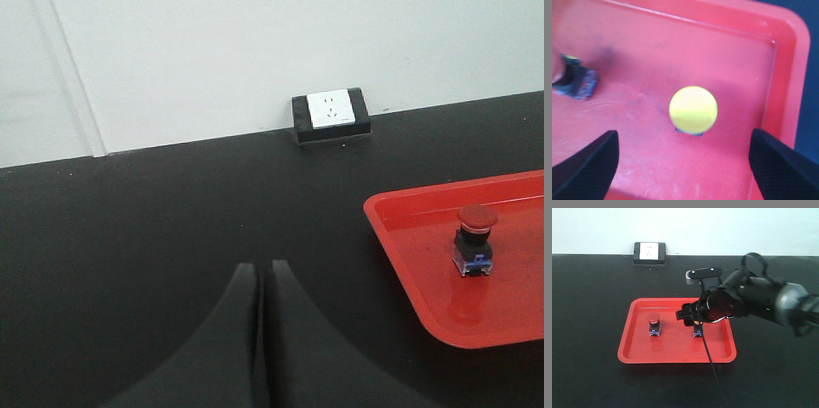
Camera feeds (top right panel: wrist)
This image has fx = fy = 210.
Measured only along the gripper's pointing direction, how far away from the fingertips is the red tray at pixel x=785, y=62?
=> About 5.1 inches
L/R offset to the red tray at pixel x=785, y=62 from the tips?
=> 4.6 inches right
